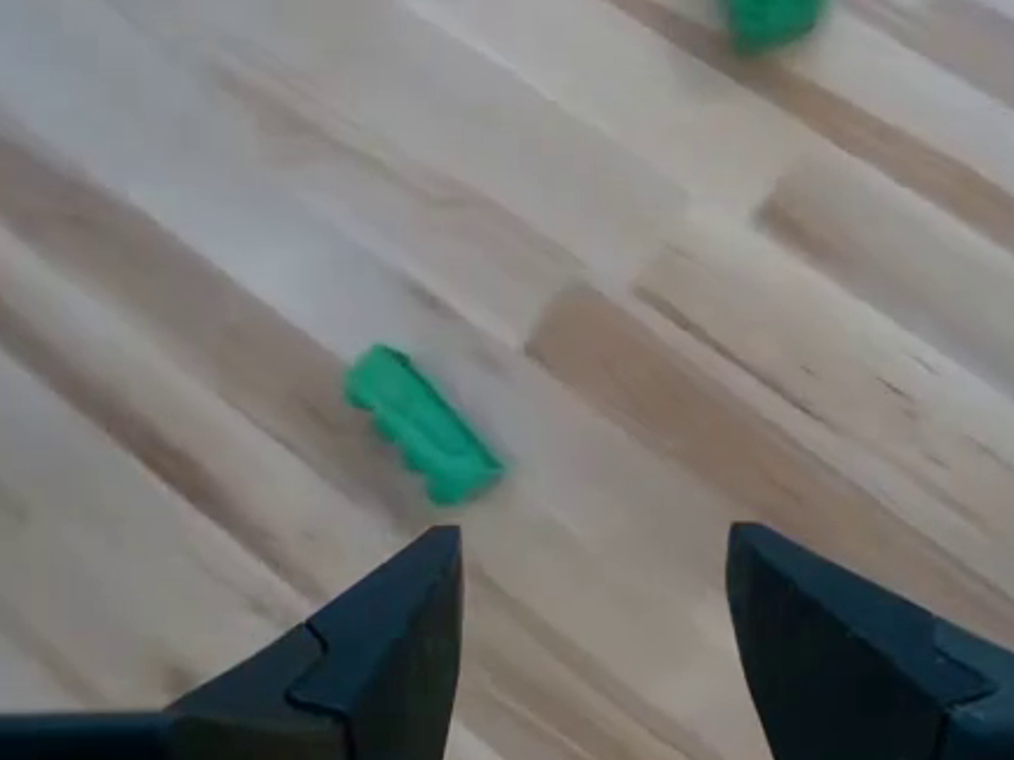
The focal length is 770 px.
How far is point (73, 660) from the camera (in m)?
0.325
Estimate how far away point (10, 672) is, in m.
0.329
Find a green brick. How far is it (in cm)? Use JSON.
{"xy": [426, 423], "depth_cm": 28.1}
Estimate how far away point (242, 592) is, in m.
0.314
